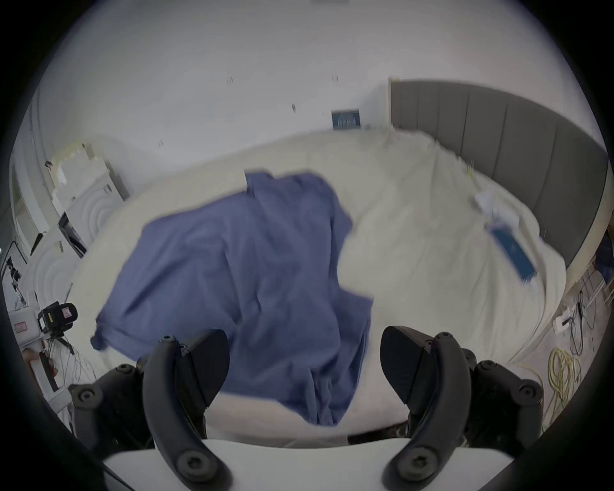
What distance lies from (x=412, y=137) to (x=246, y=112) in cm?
93.7

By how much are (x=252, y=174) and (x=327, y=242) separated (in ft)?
0.89

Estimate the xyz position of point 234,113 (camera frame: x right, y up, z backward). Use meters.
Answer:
(-0.451, 0.818, -0.875)

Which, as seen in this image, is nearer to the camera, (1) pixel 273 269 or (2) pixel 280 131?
(1) pixel 273 269

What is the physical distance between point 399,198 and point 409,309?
9.55 inches

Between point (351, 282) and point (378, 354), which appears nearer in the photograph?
point (378, 354)

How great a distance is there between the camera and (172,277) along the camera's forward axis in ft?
0.97

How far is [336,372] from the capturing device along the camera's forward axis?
16.7 cm

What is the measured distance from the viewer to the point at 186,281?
0.936ft

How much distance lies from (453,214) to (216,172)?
2.742ft

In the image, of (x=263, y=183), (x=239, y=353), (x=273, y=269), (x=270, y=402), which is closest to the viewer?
(x=270, y=402)

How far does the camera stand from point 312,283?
24.7cm

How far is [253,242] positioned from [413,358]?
0.30 m

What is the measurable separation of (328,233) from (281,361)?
0.691ft

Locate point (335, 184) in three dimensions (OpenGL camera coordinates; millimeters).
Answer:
(70, 152, -430)

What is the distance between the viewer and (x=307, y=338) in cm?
19.8

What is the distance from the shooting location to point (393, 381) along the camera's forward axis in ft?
0.25

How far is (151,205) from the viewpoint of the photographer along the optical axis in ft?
2.09

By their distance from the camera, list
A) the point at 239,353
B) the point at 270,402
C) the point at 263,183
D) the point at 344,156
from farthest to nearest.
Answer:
the point at 344,156 > the point at 263,183 > the point at 239,353 > the point at 270,402

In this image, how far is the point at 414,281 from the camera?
22.9cm

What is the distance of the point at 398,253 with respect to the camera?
26.5 cm

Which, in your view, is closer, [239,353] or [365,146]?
[239,353]

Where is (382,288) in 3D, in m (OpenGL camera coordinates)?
(0.104, -0.059, -0.233)
